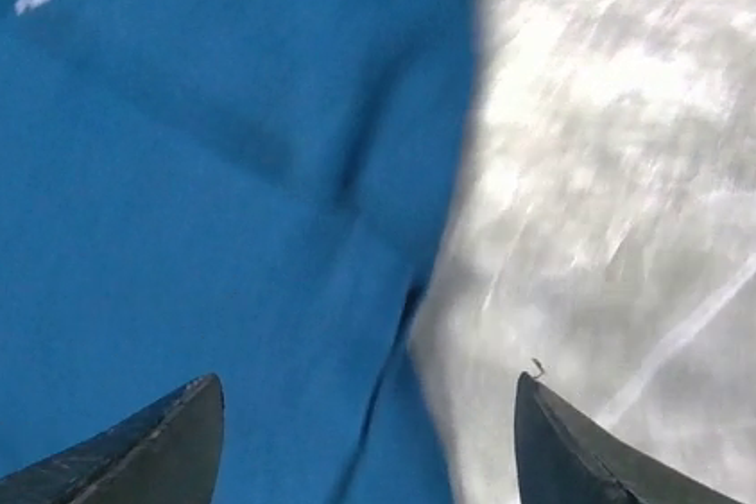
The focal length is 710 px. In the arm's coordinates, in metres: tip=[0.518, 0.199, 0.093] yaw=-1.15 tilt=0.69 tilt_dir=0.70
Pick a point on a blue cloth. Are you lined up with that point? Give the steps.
Blue cloth: at (135, 130)
Spot straight below the gripper: (425, 319)
Offset right in the picture ≈ -0.087 m
Offset up in the picture ≈ 0.056 m
Picture right, in the arm's axes = (cos(yaw), sin(yaw)) = (cos(-1.15), sin(-1.15)) = (0.408, -0.913)
Picture up, in the arm's axes = (-sin(yaw), cos(yaw)) = (0.913, 0.408)
Move = offset right · picture right + offset up · picture up = -0.087 · (0.408, -0.913) + 0.056 · (0.913, 0.408) = (0.016, 0.102) m
Target = tip + move = (0.518, 0.199) + (0.016, 0.102) = (0.534, 0.301) m
Distance to move = √(0.016² + 0.102²) = 0.103 m
Lined up (within 0.02 m)? 0.103 ≥ 0.02, so no
